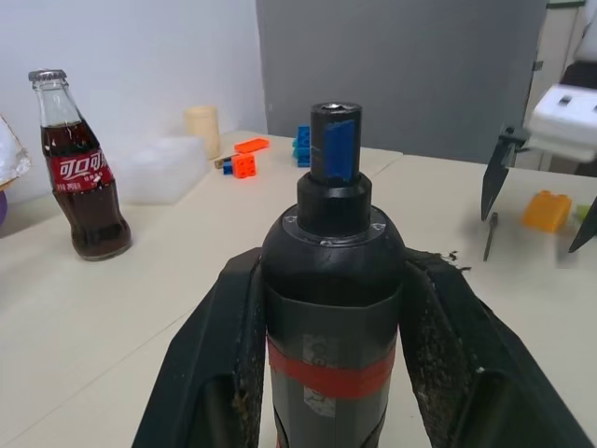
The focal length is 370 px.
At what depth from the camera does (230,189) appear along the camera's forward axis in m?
0.542

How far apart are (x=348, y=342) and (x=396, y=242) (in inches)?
0.96

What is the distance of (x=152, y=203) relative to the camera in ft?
1.655

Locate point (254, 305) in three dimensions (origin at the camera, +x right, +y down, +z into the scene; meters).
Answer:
(-0.009, 0.016, 0.074)

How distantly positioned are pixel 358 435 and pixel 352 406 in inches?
0.50

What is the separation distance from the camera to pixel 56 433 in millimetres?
210

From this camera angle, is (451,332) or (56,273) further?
(56,273)

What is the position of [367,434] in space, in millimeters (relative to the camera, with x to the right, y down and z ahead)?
(18, 55, 96)

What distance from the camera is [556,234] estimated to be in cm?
37.0

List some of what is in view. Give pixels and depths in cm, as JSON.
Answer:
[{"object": "yellow block", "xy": [546, 210], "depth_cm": 37.6}]

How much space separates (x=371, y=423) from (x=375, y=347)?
27 mm

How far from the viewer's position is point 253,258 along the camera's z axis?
88mm

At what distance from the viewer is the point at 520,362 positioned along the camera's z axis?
6.3 centimetres

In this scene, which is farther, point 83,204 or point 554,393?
point 83,204

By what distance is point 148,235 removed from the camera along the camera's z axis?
433 millimetres

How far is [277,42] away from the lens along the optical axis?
0.850m

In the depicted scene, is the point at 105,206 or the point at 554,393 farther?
the point at 105,206

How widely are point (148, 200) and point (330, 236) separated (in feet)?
1.556
